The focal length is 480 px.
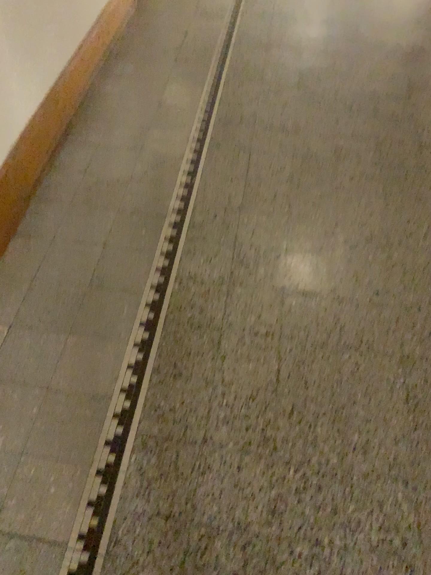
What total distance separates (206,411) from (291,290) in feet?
1.83

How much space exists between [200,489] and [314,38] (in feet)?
8.99

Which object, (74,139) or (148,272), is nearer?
(148,272)

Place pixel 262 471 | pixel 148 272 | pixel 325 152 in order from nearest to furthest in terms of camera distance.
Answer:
pixel 262 471 < pixel 148 272 < pixel 325 152

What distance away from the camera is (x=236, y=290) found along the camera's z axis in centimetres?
172

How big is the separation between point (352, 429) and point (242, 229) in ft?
2.87

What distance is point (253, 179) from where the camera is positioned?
83.0 inches

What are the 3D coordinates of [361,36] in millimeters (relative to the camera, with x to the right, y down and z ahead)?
(924, -1544, 2988)

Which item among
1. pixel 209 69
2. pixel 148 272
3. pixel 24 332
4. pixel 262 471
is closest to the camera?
pixel 262 471

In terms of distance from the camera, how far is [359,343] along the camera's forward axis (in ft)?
5.25

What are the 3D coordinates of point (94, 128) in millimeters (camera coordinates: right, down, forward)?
(-585, -746, 2311)

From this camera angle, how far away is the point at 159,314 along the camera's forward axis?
5.42 feet

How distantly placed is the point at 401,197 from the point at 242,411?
1.21 meters

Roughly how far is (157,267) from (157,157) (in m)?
0.66

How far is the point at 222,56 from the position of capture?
2.79 metres

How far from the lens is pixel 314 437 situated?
1.40 metres

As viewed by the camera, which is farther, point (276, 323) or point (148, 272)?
point (148, 272)

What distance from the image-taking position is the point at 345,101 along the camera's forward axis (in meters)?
2.52

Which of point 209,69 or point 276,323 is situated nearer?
point 276,323

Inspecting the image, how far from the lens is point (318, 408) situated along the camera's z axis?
4.76 ft

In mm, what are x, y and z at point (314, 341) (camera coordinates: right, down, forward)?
(336, 202, 1601)

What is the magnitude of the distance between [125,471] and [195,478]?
0.64ft

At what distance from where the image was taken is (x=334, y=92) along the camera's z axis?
2574 millimetres
